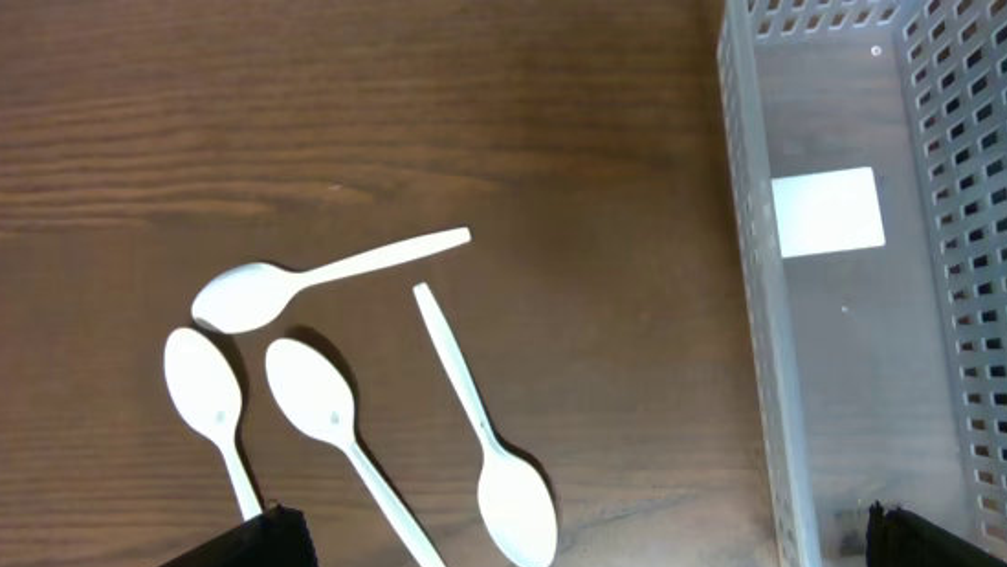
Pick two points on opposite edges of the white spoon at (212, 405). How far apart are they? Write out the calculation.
Real size ≈ 9.5 cm
Edge pixels: (175, 330), (250, 481)
Apparent size = √((250 − 175)² + (481 − 330)²) = 169 px
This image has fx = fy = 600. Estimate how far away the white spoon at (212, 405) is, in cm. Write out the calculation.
Depth = focal length × real size / apparent size = 600 × 9.5 / 169 = 33.7 cm
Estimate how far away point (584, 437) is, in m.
0.328
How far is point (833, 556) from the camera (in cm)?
31.6
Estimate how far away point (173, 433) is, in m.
0.338
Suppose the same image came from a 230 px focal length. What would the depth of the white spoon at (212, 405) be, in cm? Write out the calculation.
Depth = focal length × real size / apparent size = 230 × 9.5 / 169 = 12.9 cm
